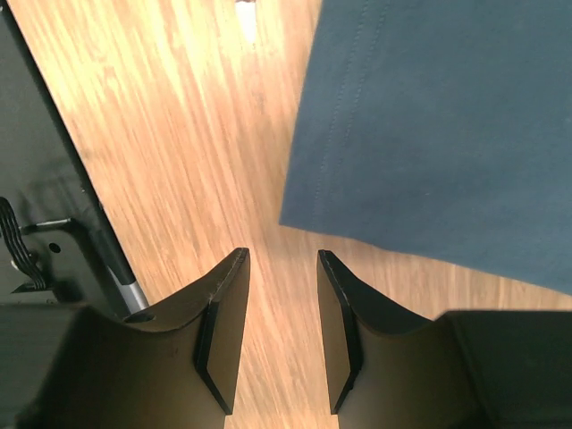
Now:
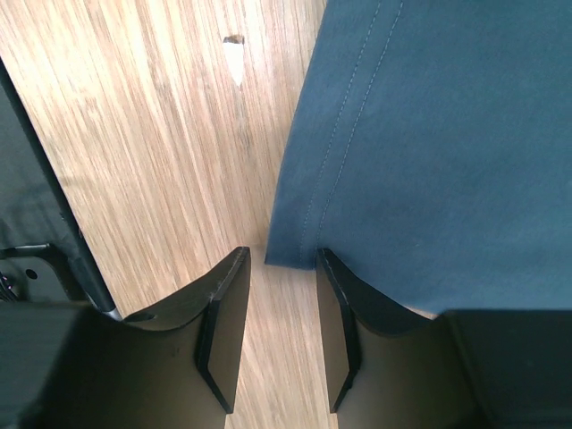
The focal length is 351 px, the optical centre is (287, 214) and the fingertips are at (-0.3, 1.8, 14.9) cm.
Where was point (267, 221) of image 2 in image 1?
[282, 177]
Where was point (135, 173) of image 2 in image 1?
[153, 139]
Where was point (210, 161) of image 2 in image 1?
[225, 122]
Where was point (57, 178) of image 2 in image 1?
[77, 150]
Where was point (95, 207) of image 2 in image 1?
[114, 178]
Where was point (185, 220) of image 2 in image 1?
[202, 183]
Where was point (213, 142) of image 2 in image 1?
[228, 102]
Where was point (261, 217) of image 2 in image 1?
[276, 174]
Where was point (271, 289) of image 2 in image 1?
[287, 247]
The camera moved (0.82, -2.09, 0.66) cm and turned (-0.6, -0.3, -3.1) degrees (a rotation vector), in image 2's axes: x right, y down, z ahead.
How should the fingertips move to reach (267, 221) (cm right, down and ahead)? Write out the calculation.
Match in image 1: (282, 177)
Lens distortion: small
Corrected for the turn = (282, 177) rotated by (0.6, 0.3, 3.1) degrees = (286, 173)
Disparity in y = 173 - 221 = -48 px
Pixels from centre = 173 - 214 = -41 px
Depth = (focal length * move down - pixels from centre * move ahead) / disparity = (351 * (-2.09) - (-41) * 0.66) / (-48) = (-733.59 - (-27.06)) / (-48) = -706.53 / (-48) = 14.7 cm
Right of the camera = (x - centre x) * depth / focal length = (267 - 287) * 14.7 / 351 = -0.8 cm
Down from the camera = (y - centre y) * depth / focal length = (221 - 214) * 14.7 / 351 = 0.3 cm
From the fingertips = (right, down, depth) - fingertips = (-0.8, 0.3, 14.7) - (-0.3, 1.8, 14.9) = (-0.5, -1.5, -0.2) cm
Between the fingers? maybe
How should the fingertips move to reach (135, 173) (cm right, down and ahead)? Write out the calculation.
Match in image 1: (153, 139)
Lens distortion: small
Corrected for the turn = (153, 139) rotated by (0.6, 0.3, 3.1) degrees = (159, 128)
Disparity in y = 128 - 173 = -45 px
Pixels from centre = 128 - 214 = -86 px
Depth = (focal length * move down - pixels from centre * move ahead) / disparity = (351 * (-2.09) - (-86) * 0.66) / (-45) = (-733.59 - (-56.76)) / (-45) = -676.83 / (-45) = 15.0 cm
Right of the camera = (x - centre x) * depth / focal length = (135 - 287) * 15.0 / 351 = -6.5 cm
Down from the camera = (y - centre y) * depth / focal length = (173 - 214) * 15.0 / 351 = -1.8 cm
From the fingertips = (right, down, depth) - fingertips = (-6.5, -1.8, 15.0) - (-0.3, 1.8, 14.9) = (-6.2, -3.6, 0.1) cm
Between the fingers? no
